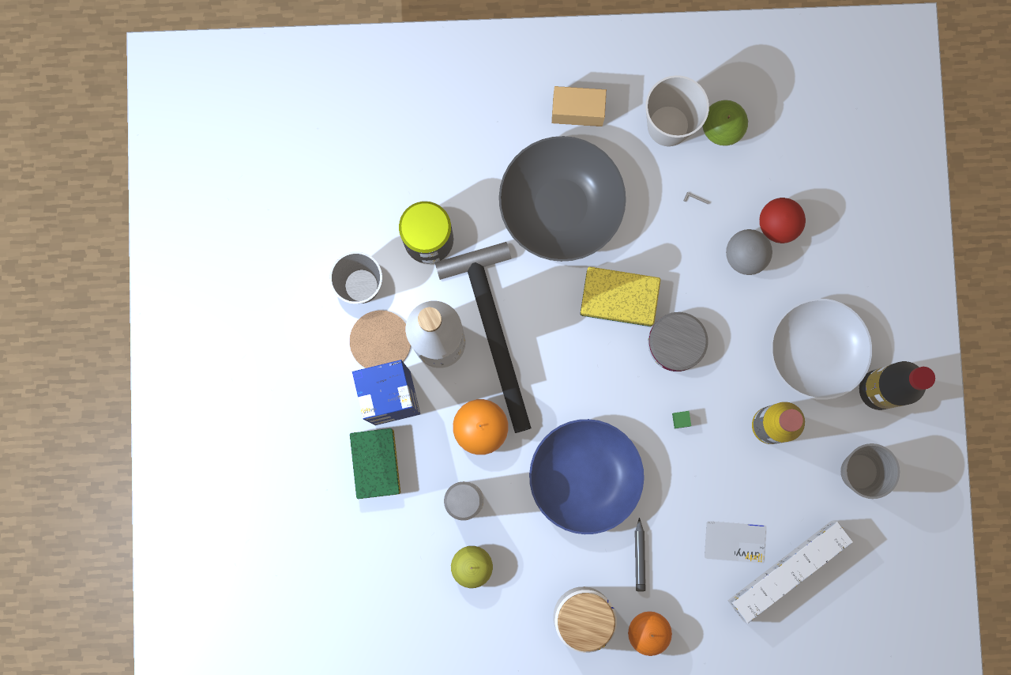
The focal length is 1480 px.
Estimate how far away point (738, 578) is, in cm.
214.2
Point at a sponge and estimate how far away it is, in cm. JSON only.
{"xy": [620, 296], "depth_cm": 215.4}
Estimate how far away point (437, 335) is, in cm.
194.1
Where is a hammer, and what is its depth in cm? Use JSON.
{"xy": [490, 321], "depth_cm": 215.4}
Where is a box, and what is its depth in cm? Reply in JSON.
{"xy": [578, 106], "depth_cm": 215.5}
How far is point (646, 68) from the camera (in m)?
2.22
